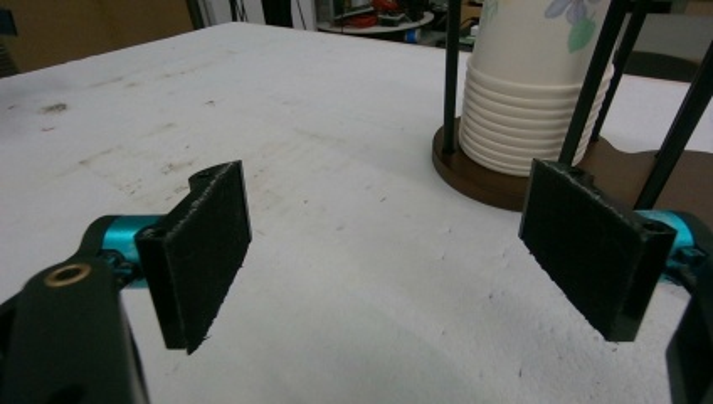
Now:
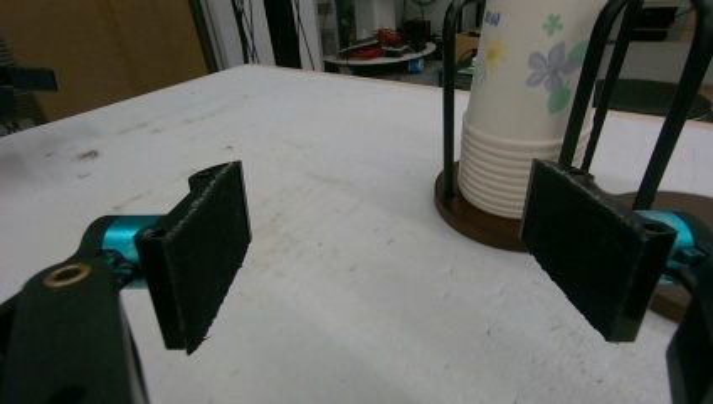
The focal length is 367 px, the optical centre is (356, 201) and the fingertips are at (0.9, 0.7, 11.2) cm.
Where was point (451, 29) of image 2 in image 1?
out of view
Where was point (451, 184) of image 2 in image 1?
[451, 141]
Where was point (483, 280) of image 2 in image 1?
[484, 241]
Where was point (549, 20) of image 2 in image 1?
out of view
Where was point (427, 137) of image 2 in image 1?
[427, 94]
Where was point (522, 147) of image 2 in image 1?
[534, 92]
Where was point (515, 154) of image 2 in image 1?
[525, 100]
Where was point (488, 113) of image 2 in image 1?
[498, 52]
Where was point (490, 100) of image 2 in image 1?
[500, 36]
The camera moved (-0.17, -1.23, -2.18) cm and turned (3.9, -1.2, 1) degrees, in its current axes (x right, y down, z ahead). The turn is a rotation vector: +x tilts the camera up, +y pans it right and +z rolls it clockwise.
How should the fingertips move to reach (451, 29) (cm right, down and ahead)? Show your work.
In image 1: out of view, so can't triangulate
Estimated depth ~ 19.0 cm
Right of the camera = (x - centre x) * depth / focal length = (451 - 356) * 19.0 / 367 = 4.9 cm
Down from the camera = (y - centre y) * depth / focal length = (29 - 201) * 19.0 / 367 = -8.9 cm
Offset = (right, down, depth) - fingertips = (4.9, -8.9, 19.0) - (0.9, 0.7, 11.2) = (4.0, -9.6, 7.8) cm
Is that point where the fingertips would close? no
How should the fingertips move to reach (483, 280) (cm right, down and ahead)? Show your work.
In image 1: (484, 241)
Lens distortion: small
Corrected for the turn = (484, 241) rotated by (-3.9, 1.2, -1) degrees = (495, 265)
Parallax in y = 265 - 280 = -15 px
Pixels from centre = 265 - 201 = 64 px
Depth = (focal length * move down - pixels from centre * move ahead) / parallax = (367 * (-1.23) - 64 * (-2.18)) / (-15) = (-451.41 - (-139.52)) / (-15) = -311.89 / (-15) = 20.8 cm
Right of the camera = (x - centre x) * depth / focal length = (483 - 356) * 20.8 / 367 = 7.2 cm
Down from the camera = (y - centre y) * depth / focal length = (280 - 201) * 20.8 / 367 = 4.5 cm
Offset = (right, down, depth) - fingertips = (7.2, 4.5, 20.8) - (0.9, 0.7, 11.2) = (6.3, 3.8, 9.6) cm
Is that point where the fingertips would close? no
